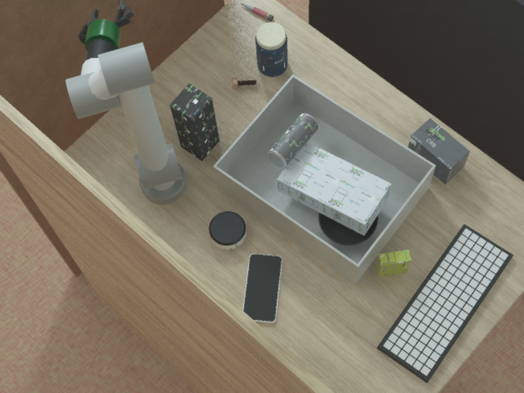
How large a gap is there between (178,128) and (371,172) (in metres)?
0.469

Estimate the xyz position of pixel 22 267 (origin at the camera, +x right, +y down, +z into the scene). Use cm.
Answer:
(-82.1, 24.3, 308.7)

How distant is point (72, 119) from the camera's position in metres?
2.397

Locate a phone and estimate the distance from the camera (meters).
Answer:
[263,287], 2.029 meters

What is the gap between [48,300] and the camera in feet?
9.953

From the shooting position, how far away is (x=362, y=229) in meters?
1.999

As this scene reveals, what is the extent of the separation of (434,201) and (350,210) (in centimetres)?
23.9

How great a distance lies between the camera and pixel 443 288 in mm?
2005

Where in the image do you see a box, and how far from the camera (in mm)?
(334, 187), 2023 mm

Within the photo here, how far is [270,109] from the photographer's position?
2.117m

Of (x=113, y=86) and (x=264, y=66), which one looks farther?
(x=264, y=66)

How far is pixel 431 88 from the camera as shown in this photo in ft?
8.612

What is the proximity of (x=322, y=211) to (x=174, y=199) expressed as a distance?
351mm

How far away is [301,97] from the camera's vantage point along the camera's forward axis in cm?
217.8

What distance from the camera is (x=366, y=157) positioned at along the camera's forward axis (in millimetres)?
2156

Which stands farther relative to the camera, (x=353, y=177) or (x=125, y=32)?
(x=125, y=32)

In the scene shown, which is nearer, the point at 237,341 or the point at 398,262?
the point at 237,341

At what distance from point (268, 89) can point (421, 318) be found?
68.4 cm

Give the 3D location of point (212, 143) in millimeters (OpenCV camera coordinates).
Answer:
(-119, -127, 2164)
